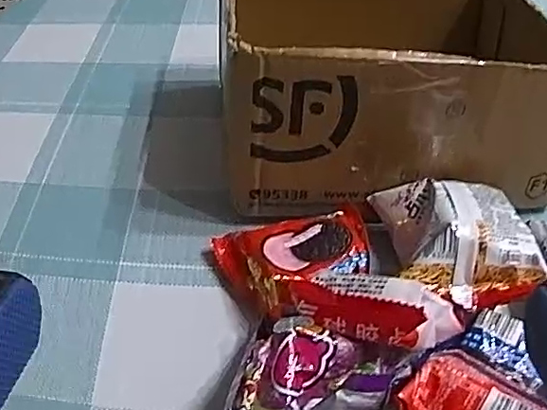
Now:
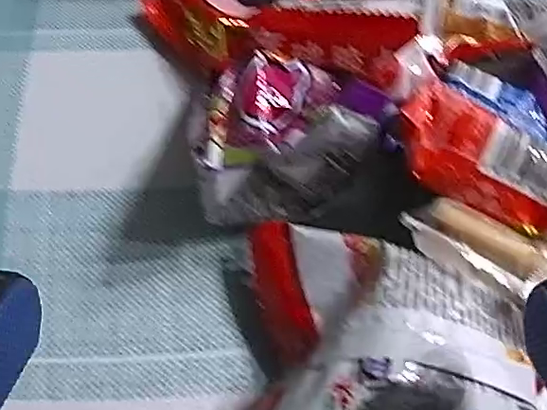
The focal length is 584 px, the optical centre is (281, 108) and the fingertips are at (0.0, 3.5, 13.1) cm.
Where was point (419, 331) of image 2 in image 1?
out of view
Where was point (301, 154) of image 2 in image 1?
out of view
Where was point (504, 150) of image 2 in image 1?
out of view
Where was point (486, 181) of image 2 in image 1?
out of view
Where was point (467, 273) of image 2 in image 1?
out of view
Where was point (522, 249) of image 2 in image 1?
out of view
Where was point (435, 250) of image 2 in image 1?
out of view
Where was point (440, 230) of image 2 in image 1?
out of view
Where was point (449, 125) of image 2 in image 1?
[443, 399]
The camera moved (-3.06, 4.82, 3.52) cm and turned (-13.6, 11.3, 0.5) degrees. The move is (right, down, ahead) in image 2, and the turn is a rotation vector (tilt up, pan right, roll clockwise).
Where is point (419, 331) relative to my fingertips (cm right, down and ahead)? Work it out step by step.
Match in image 1: out of view, so can't triangulate
Estimated depth: about 13.0 cm
Right of the camera: about 3.3 cm
Down from the camera: about 5.4 cm
From the fingertips = (right, down, depth) - fingertips = (3.3, 5.4, 13.0) - (0.0, 3.5, 13.1) = (3.3, 1.9, -0.1) cm
Is that point where the fingertips would close? maybe
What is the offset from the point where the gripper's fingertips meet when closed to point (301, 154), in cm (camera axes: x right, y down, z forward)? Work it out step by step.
Match in image 1: out of view, so can't triangulate
Estimated depth: about 16.5 cm
Right of the camera = (x - centre x) * depth / focal length = (301 - 281) * 16.5 / 584 = 0.6 cm
Down from the camera = (y - centre y) * depth / focal length = (154 - 108) * 16.5 / 584 = 1.3 cm
From the fingertips = (right, down, depth) - fingertips = (0.6, 1.3, 16.5) - (0.0, 3.5, 13.1) = (0.6, -2.2, 3.4) cm
Is that point where the fingertips would close? no
